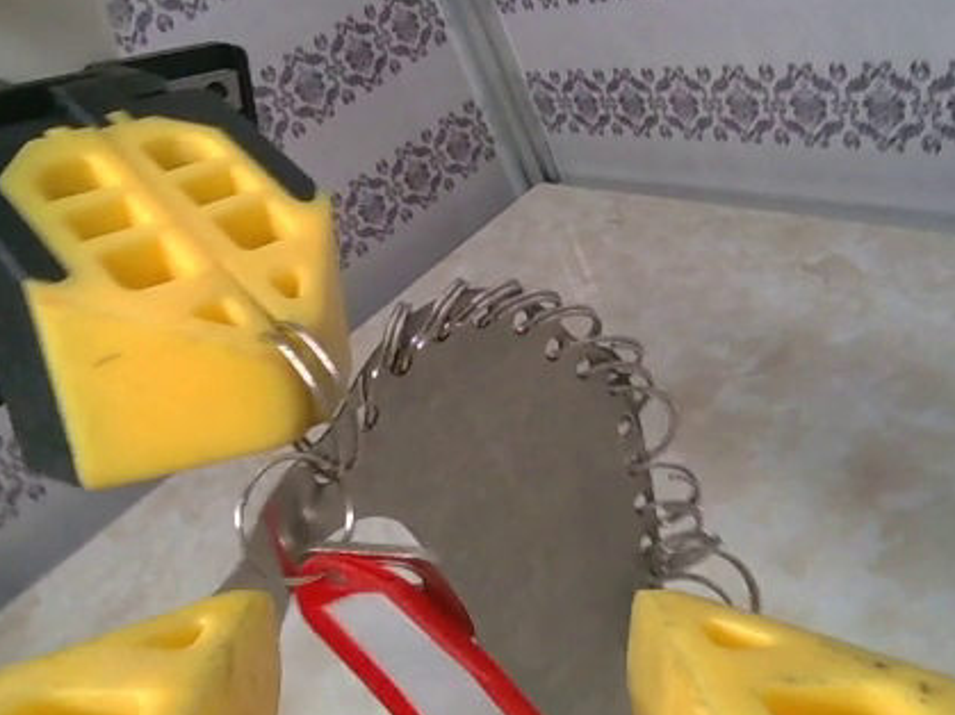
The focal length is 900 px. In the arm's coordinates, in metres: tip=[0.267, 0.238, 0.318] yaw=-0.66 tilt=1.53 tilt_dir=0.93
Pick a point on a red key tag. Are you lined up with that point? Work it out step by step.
Red key tag: pixel (386, 606)
Going straight down, the gripper lands: below the picture
Gap right in the picture ≈ -0.016 m
Gap up in the picture ≈ 0.023 m
Picture right, in the arm's axes = (cos(yaw), sin(yaw)) = (cos(-0.66), sin(-0.66)) = (0.790, -0.613)
Picture up, in the arm's axes = (-sin(yaw), cos(yaw)) = (0.613, 0.790)
Move = gap right × picture right + gap up × picture up = -0.016 × (0.790, -0.613) + 0.023 × (0.613, 0.790) = (0.001, 0.028) m
New position = tip + move = (0.267, 0.238) + (0.001, 0.028) = (0.268, 0.266) m
Distance to move = √(0.001² + 0.028²) = 0.028 m
Lined up (within 0.02 m)? 0.028 ≥ 0.02, so no
